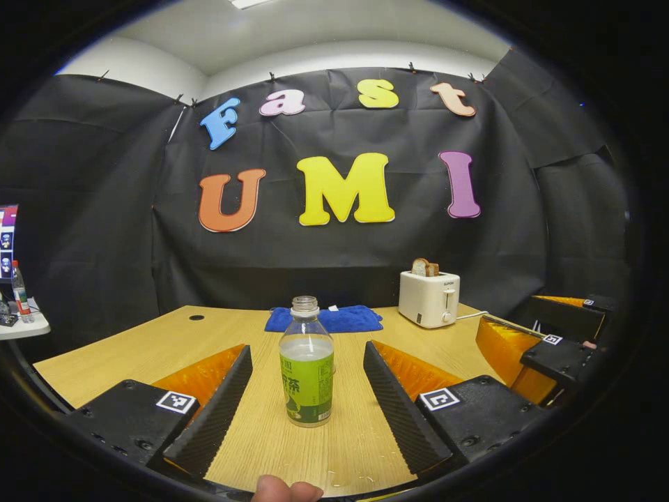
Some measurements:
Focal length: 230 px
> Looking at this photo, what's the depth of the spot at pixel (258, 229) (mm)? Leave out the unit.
743
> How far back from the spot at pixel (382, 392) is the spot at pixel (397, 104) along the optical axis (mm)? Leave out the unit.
624
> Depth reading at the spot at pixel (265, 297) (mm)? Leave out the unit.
739
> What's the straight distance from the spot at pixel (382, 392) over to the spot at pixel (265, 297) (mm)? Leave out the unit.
702
